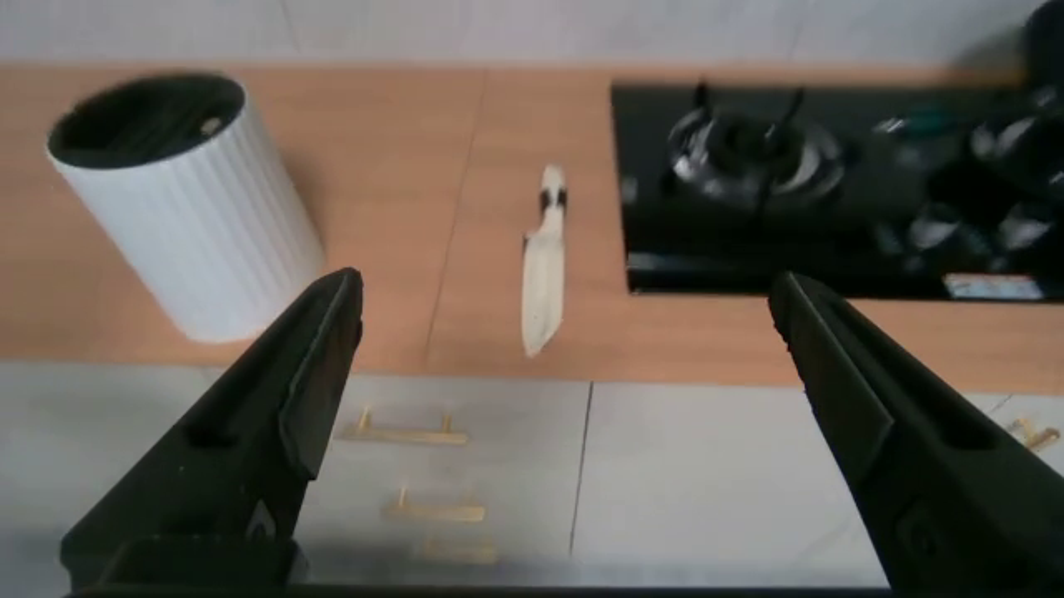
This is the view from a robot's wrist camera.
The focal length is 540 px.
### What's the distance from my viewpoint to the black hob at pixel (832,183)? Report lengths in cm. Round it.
Roughly 65 cm

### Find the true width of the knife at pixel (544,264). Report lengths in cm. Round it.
Roughly 4 cm

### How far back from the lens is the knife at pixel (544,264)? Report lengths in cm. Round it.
Roughly 56 cm

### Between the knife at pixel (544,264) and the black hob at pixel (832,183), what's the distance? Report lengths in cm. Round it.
Roughly 38 cm

